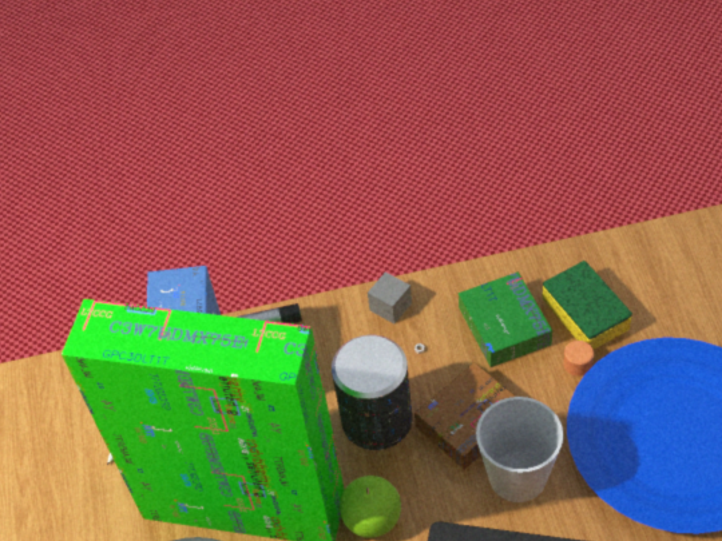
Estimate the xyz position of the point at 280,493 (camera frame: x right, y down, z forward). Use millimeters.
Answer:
(-74, 205, 1153)

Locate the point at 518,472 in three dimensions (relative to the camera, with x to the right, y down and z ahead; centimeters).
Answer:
(14.6, 18.8, 116.5)

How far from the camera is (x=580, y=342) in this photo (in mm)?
1317

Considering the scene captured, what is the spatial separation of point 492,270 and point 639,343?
0.626ft

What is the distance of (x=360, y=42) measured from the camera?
294.5cm

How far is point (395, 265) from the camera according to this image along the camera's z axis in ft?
8.325

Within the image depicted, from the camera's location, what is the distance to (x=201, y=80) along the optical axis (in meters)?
2.909

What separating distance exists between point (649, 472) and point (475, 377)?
199 mm

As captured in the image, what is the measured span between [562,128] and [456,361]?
1.476m

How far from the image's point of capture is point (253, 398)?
1.021 metres

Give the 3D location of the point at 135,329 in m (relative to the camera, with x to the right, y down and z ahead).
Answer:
(-0.184, 0.048, 1.035)

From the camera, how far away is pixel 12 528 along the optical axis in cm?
127.0

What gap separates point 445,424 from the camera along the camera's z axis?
1.267 m

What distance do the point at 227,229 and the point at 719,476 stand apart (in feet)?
5.123

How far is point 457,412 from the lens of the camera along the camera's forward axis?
127.4 cm

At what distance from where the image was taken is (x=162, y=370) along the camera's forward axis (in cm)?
101.4

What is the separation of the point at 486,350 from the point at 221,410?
377 millimetres
